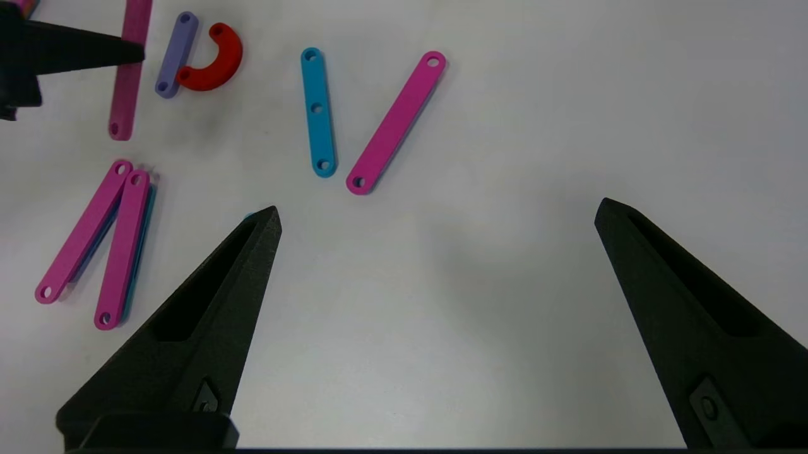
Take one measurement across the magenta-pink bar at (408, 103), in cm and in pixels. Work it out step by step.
True span ≈ 13.0 cm
Edges: (353, 193), (440, 53)
Span in the image = √((440 - 353)² + (193 - 53)²) = 165 px
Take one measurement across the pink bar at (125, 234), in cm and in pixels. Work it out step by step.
True span ≈ 12.9 cm
Edges: (105, 330), (140, 170)
Span in the image = √((140 - 105)² + (330 - 170)²) = 164 px
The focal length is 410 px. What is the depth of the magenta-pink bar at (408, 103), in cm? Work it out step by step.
Depth = focal length · true span / span in the image = 410 · 13.0 / 165 = 32.3 cm
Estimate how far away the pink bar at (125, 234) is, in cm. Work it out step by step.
Depth = focal length · true span / span in the image = 410 · 12.9 / 164 = 32.2 cm
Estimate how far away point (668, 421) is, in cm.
24.7
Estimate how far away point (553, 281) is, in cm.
27.8
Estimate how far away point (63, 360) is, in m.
0.32
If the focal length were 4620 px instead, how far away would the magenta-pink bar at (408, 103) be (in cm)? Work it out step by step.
Depth = focal length · true span / span in the image = 4620 · 13.0 / 165 = 364.0 cm
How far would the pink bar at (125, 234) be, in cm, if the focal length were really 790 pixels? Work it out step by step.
Depth = focal length · true span / span in the image = 790 · 12.9 / 164 = 62.1 cm
